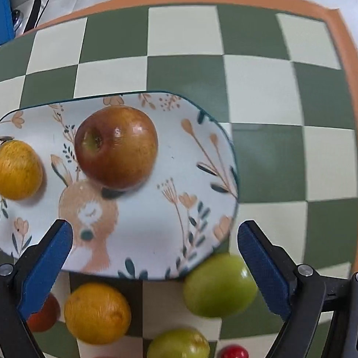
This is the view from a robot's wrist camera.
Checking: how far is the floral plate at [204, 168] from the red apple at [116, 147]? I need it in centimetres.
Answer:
8
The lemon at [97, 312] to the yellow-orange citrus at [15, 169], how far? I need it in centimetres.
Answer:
14
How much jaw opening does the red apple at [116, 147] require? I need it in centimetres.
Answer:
6
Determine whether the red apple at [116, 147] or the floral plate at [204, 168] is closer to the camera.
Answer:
red apple
